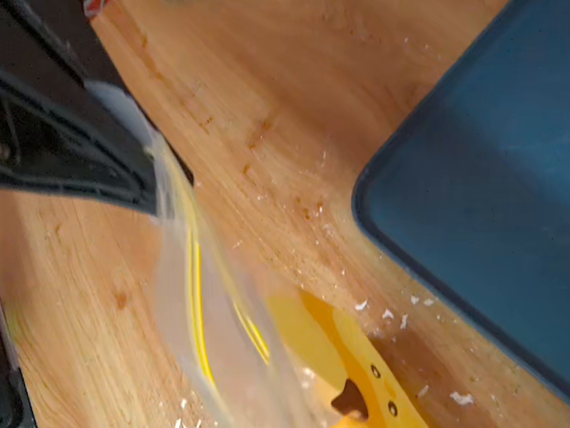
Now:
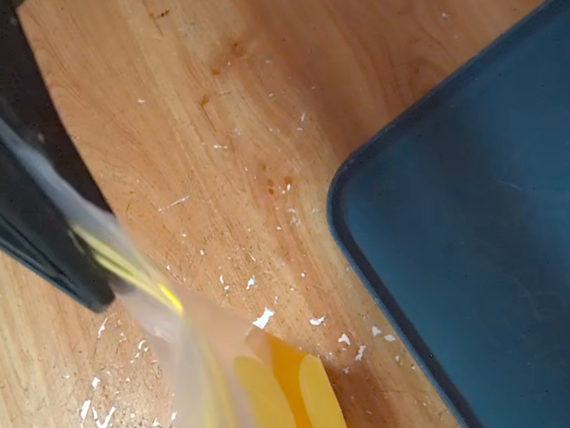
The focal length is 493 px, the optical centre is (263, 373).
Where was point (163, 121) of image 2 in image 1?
[216, 192]
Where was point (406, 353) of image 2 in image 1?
[446, 310]
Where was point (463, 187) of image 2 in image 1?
[468, 163]
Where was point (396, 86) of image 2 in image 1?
[397, 108]
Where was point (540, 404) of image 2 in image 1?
out of view
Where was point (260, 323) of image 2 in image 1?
hidden
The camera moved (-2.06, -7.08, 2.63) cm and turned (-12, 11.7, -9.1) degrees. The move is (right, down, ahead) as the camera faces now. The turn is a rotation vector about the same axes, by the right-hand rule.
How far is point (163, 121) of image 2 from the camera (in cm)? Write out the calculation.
In image 1: (216, 192)
Lens distortion: small, but non-square pixels can throw off triangulation
Estimated depth ≈ 31.6 cm
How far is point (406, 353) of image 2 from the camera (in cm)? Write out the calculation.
In image 1: (446, 310)
Lens distortion: small
Without the rotation = (446, 310) rotated by (12, -11.7, 9.1) degrees = (359, 230)
Shift in y = 230 - 353 = -123 px
Pixels from centre = 230 - 373 = -143 px
Depth = (focal length * move down - pixels from centre * move ahead) / shift = (493 * (-7.08) - (-143) * 2.63) / (-123) = (-3490.44 - (-376.09)) / (-123) = -3114.35 / (-123) = 25.3 cm
